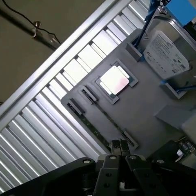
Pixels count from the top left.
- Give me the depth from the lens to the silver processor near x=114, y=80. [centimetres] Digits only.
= 28.9
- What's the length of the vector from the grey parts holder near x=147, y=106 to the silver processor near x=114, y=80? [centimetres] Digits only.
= 7.8
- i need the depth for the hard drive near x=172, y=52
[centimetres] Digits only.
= 19.0
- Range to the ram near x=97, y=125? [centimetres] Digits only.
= 30.7
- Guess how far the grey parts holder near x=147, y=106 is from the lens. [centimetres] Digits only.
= 29.6
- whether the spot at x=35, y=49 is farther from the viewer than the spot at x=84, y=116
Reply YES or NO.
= YES
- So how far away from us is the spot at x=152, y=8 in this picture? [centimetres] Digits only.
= 16.4
